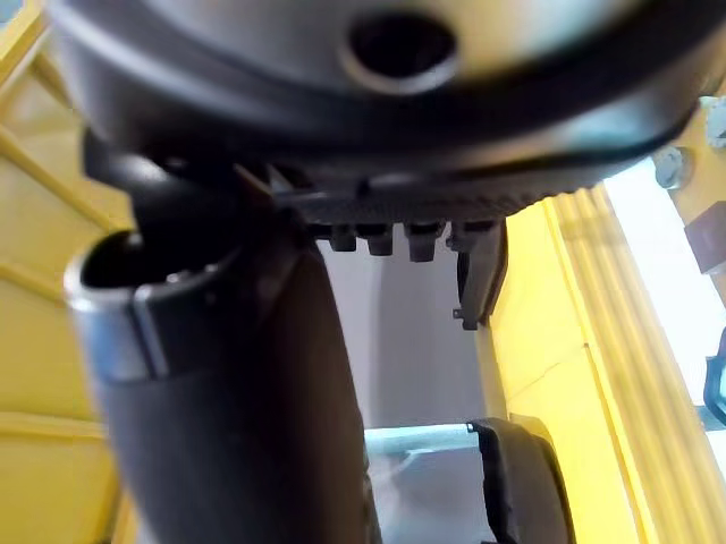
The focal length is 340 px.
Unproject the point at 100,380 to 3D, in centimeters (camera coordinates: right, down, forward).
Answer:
(-3.7, 1.4, 4.7)

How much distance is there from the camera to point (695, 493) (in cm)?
14.3

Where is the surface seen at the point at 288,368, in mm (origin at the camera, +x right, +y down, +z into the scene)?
(-13, 15, 57)

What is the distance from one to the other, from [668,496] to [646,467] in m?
0.014

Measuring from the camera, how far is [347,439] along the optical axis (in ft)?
0.266

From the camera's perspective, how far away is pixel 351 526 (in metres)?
0.082

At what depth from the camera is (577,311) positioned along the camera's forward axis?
192 millimetres

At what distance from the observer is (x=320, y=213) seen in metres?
0.068

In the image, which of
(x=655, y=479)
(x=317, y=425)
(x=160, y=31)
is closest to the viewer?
(x=160, y=31)

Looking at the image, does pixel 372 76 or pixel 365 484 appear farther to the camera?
pixel 365 484

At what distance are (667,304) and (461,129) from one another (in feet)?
0.738

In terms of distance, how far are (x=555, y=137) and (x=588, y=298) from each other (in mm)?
162

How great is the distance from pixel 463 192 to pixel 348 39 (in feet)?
0.103

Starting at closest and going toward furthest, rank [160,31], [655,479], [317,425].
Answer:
[160,31] < [317,425] < [655,479]

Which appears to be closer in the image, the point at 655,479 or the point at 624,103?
the point at 624,103

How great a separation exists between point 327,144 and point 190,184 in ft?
0.072

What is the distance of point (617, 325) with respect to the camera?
0.179 meters

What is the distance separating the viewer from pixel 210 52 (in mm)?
48

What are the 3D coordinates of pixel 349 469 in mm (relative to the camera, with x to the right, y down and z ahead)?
(-5, 46, 82)

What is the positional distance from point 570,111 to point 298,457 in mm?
75

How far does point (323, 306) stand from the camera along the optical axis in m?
0.067

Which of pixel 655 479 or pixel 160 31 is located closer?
pixel 160 31

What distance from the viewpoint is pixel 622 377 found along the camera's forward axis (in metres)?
0.175
